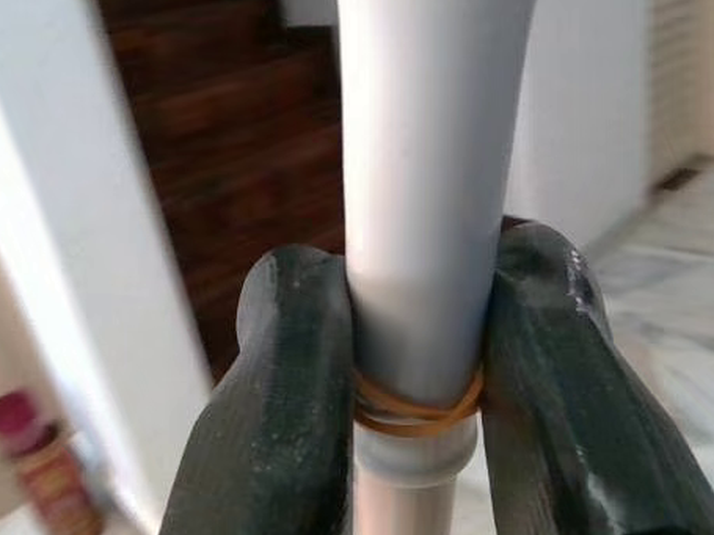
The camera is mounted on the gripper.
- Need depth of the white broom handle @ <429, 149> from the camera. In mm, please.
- I'd estimate 69mm.
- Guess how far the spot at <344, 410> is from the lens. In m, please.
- 0.066m or so.
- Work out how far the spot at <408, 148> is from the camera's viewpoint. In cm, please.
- 6.9cm.
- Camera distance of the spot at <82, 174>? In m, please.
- Maybe 0.792m.
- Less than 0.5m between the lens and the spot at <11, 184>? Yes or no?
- no
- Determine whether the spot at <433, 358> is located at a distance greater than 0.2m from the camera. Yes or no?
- no
